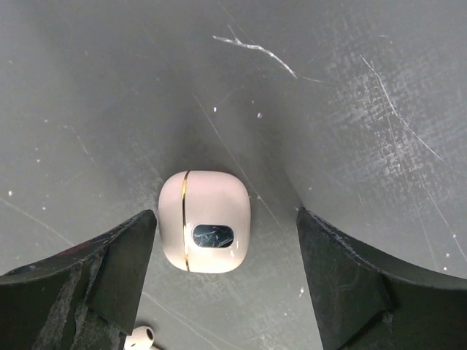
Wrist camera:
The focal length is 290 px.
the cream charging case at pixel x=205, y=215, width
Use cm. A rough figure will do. Roughly 4 cm.
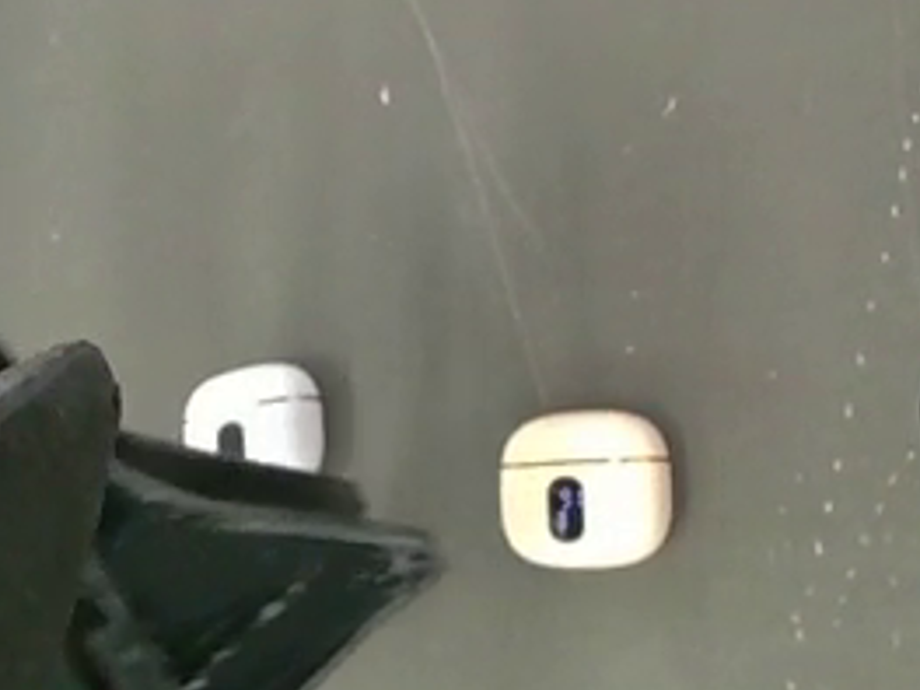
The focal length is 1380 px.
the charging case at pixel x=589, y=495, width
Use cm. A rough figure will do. Roughly 5 cm.
